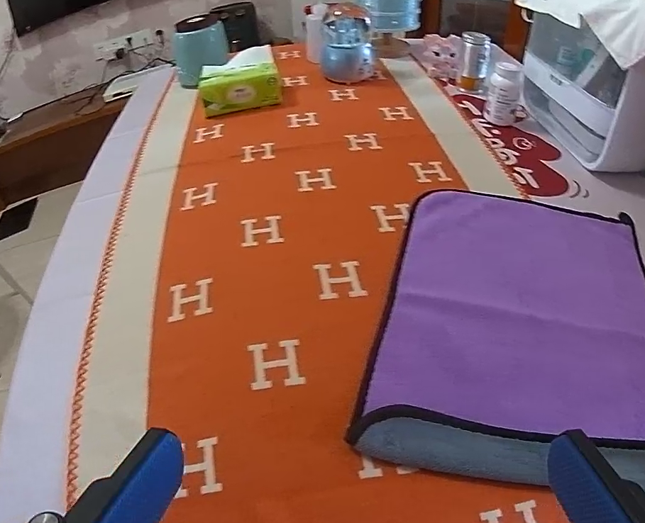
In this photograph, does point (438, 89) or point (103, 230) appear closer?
point (103, 230)

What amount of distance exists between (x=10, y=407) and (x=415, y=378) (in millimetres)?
404

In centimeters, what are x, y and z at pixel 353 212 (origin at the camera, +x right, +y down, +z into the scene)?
(3.5, -5.6, 50.3)

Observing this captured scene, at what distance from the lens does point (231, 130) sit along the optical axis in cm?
67.1

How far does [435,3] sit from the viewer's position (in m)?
1.431

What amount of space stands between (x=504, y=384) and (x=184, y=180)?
476mm

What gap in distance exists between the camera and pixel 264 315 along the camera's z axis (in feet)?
1.335

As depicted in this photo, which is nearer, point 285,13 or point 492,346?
point 492,346

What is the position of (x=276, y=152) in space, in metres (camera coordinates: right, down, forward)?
(-0.067, -0.156, 0.611)

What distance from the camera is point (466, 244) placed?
448mm

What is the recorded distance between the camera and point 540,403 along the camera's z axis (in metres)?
0.315

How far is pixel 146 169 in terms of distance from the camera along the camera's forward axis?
0.616m

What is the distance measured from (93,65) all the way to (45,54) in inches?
12.28

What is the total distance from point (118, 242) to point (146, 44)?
1987mm

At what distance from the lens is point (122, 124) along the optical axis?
75.1cm

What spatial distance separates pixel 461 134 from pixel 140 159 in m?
0.498

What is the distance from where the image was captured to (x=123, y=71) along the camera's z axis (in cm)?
204.8

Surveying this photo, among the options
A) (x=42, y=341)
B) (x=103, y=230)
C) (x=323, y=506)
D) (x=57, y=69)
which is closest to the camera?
(x=323, y=506)

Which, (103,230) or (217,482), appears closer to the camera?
(217,482)

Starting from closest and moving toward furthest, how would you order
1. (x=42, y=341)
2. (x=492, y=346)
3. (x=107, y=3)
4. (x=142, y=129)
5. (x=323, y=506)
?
(x=323, y=506), (x=492, y=346), (x=42, y=341), (x=142, y=129), (x=107, y=3)

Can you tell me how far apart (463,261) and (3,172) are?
2449 mm

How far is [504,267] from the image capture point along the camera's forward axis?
1.389ft

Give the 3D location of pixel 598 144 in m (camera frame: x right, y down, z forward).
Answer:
(0.387, -0.180, 0.519)
